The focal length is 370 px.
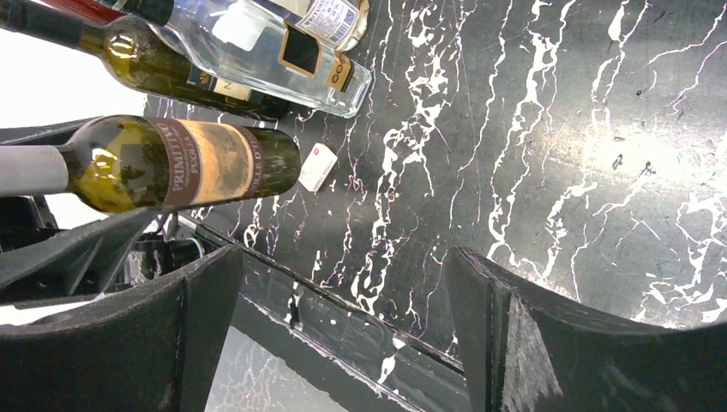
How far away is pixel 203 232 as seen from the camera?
61.9 centimetres

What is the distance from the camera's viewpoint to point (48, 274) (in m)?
0.231

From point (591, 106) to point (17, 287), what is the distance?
1.426 ft

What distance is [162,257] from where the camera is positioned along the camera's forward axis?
53.2cm

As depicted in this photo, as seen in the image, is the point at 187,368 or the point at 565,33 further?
the point at 565,33

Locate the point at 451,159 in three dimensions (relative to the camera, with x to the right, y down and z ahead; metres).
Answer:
(0.091, -0.053, 0.386)

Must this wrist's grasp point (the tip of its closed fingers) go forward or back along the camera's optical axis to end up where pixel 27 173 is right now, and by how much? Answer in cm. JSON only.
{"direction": "forward", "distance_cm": 5.0}

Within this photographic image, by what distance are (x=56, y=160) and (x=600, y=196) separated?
39.3cm

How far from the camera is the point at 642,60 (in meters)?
0.298

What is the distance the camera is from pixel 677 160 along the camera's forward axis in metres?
0.287

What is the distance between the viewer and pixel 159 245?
52.8 centimetres

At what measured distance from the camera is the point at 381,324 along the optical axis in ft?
1.433

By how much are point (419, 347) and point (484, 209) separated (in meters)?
0.168

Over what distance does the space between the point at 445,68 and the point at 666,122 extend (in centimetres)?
19.9

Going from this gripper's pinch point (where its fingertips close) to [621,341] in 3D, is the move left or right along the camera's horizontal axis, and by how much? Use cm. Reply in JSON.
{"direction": "right", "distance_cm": 4.4}

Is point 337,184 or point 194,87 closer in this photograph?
point 194,87

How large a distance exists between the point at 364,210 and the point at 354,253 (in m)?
0.054

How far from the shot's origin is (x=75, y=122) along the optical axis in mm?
261

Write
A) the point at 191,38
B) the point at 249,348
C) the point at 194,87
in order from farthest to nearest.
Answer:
the point at 249,348 → the point at 194,87 → the point at 191,38

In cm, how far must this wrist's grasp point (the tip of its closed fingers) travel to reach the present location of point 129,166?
17.3

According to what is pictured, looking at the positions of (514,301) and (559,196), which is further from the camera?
(559,196)

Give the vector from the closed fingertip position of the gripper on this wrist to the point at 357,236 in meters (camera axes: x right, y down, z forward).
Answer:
(0.000, 0.014, 0.301)

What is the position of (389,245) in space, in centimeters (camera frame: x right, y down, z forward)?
(2.9, 4.1, 42.7)

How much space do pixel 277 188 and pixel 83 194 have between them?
164 mm

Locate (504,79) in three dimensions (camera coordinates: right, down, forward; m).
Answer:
(0.135, -0.126, 0.357)

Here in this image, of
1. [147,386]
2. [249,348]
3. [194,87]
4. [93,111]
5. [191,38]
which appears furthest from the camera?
[93,111]

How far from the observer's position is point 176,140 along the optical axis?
0.263 meters
